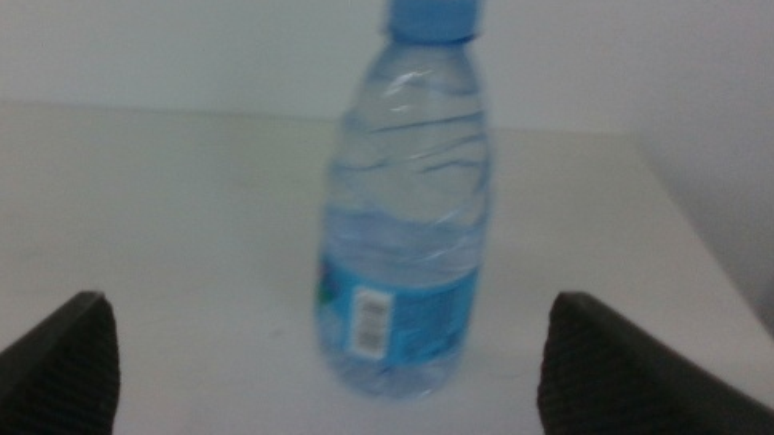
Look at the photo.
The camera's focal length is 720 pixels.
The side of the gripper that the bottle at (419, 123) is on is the right.
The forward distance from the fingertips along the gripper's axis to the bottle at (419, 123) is 0.140m.
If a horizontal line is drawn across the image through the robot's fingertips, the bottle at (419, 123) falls above it.
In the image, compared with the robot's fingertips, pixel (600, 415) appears lower.
